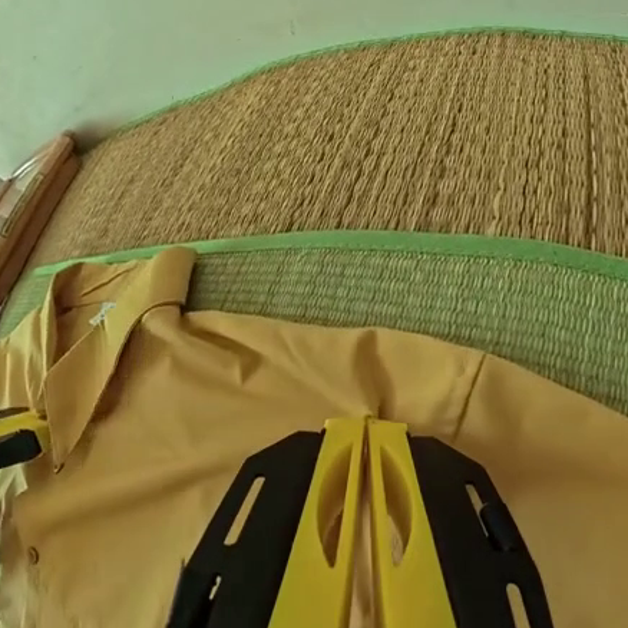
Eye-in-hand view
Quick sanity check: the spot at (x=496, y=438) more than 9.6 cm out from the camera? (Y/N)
Y
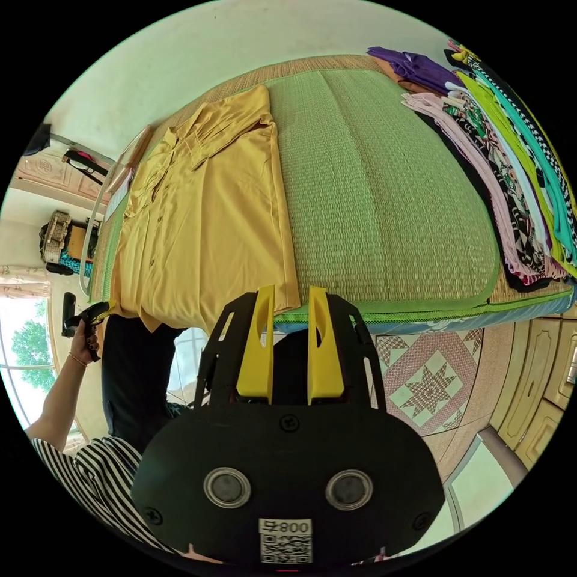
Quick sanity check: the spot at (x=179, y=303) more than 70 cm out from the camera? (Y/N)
N
